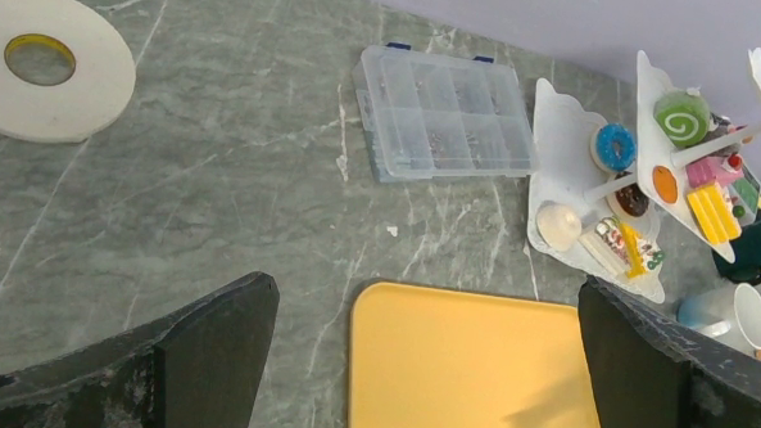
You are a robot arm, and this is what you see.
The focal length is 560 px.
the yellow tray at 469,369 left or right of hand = Right
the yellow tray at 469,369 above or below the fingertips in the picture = Below
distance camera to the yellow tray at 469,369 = 0.540 m
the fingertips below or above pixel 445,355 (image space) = Above
